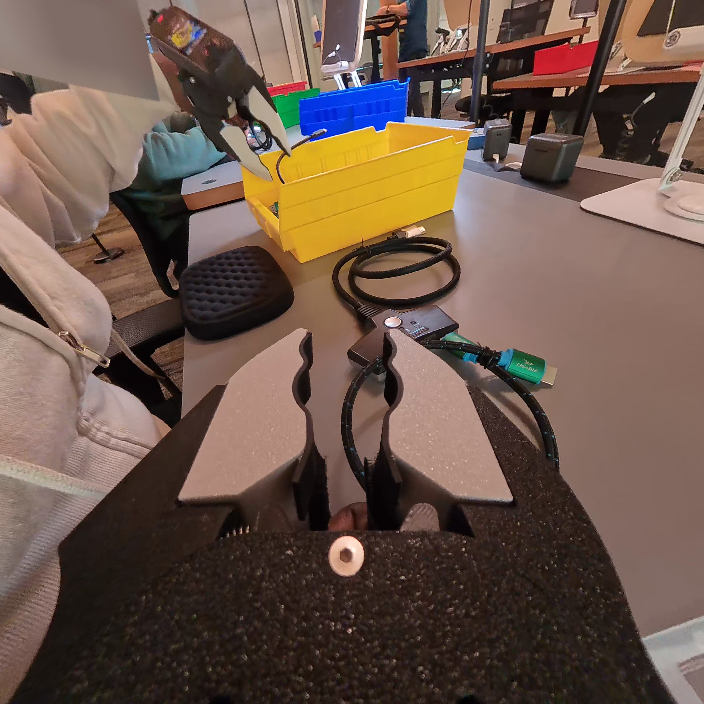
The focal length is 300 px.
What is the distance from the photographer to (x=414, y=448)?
0.07 m

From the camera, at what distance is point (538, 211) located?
0.42m

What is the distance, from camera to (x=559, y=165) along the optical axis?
470 mm

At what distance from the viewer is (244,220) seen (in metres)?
0.57

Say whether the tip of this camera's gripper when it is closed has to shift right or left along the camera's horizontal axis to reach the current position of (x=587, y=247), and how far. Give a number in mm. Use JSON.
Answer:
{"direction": "right", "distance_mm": 275}

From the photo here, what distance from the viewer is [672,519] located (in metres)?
0.15

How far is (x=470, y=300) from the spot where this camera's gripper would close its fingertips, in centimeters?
20.3

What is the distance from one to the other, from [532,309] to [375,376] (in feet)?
0.55

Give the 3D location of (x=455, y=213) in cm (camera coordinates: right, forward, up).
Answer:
(16.1, 46.2, 21.7)

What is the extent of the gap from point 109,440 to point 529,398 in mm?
295

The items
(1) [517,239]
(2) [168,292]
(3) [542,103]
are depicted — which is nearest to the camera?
(1) [517,239]

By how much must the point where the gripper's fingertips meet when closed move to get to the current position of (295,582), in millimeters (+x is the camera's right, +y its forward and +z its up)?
(-7, -98, -45)

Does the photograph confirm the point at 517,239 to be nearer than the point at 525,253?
No

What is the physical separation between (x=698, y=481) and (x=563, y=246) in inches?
10.97

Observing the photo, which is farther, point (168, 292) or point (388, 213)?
point (168, 292)

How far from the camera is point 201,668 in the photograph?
39 mm

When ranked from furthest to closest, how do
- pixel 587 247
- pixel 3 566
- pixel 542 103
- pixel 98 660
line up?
1. pixel 542 103
2. pixel 587 247
3. pixel 3 566
4. pixel 98 660

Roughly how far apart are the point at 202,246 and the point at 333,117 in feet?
1.85

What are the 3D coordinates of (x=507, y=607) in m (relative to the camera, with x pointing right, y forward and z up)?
(0.024, 0.045, -0.039)

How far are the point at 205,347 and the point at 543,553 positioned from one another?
31.5cm

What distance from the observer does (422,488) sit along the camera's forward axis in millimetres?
67

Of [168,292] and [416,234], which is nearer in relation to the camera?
[416,234]

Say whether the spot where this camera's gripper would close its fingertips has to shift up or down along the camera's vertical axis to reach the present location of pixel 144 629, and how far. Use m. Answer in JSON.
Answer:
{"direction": "down", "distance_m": 0.048}

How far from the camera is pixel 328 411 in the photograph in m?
0.23

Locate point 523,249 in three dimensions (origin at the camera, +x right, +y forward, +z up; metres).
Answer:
(0.207, 0.358, 0.124)

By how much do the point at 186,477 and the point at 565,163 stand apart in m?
0.64

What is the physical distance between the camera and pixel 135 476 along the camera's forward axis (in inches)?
2.59
